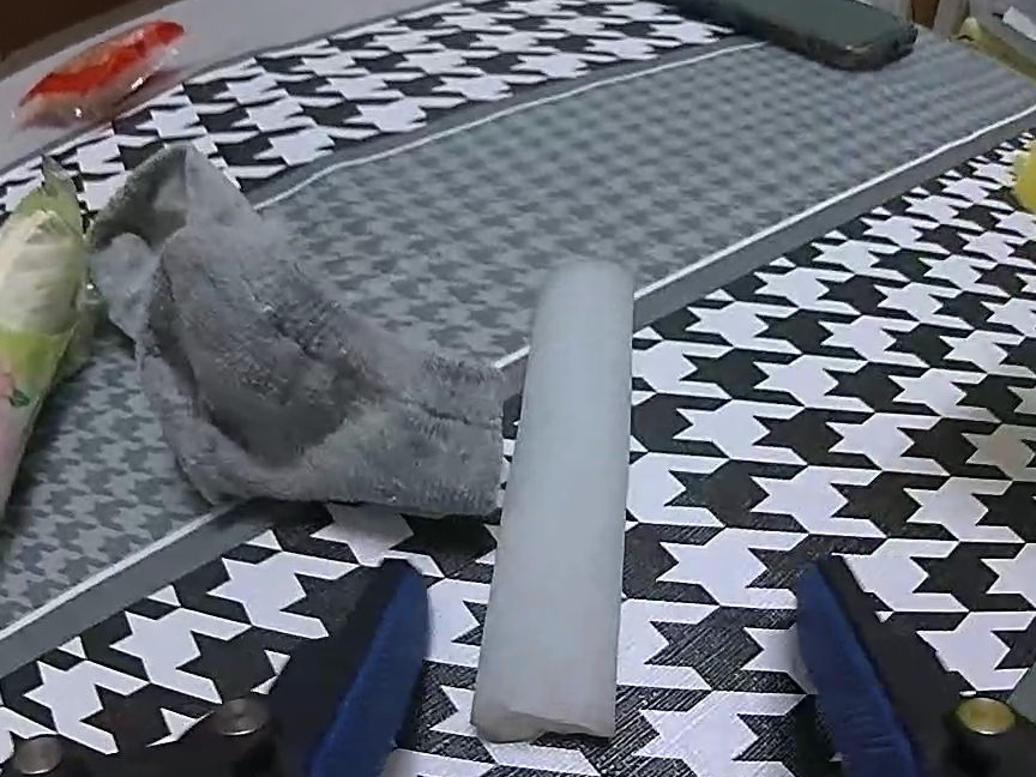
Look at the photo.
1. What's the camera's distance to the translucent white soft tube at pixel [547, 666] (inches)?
about 4.4 inches
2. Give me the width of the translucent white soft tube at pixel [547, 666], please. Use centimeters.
about 2.2 centimeters
